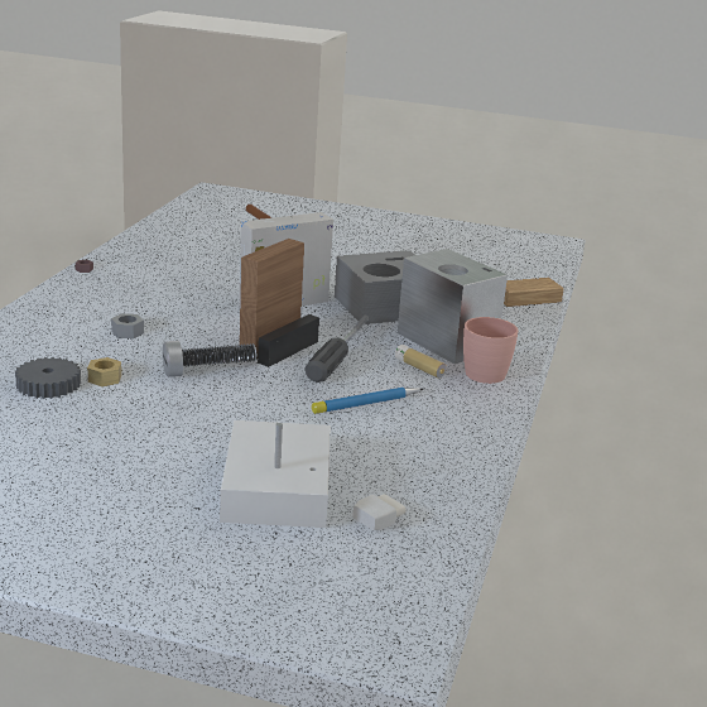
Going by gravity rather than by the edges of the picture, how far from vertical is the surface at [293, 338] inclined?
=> 1 deg
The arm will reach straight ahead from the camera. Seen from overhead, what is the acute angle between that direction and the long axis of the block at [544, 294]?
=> 68 deg
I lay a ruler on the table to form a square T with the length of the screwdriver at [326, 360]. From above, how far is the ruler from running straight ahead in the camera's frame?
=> 70 deg
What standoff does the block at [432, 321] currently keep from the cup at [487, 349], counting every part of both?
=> 0.3 inches
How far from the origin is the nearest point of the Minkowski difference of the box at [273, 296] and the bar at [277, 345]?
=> 0.2 inches
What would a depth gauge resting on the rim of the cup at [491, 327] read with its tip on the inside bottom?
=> 1.7 inches
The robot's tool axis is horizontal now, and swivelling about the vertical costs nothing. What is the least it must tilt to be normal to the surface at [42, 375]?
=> 86 deg
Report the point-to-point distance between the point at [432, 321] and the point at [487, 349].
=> 3.1 inches
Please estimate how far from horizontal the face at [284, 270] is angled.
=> 90 deg
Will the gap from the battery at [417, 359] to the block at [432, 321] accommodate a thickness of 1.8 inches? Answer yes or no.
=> no
